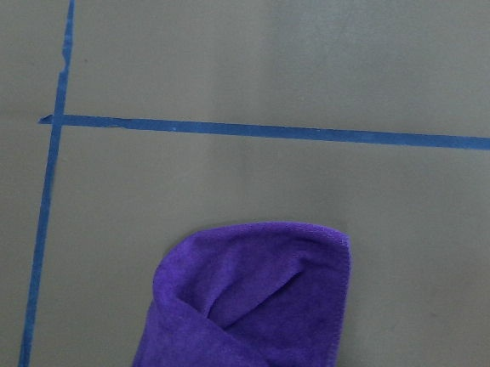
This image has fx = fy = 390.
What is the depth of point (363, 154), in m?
0.33
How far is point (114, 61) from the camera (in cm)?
36.4
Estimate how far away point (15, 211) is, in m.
0.36
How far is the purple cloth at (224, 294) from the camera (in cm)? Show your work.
True span ≈ 15.2 cm
Edge pixels: (153, 294), (345, 294)
Apparent span = 345 - 153 = 192 px
Distance from the camera = focal length × true span / apparent span = 390 × 15.2 / 192 = 30.9 cm
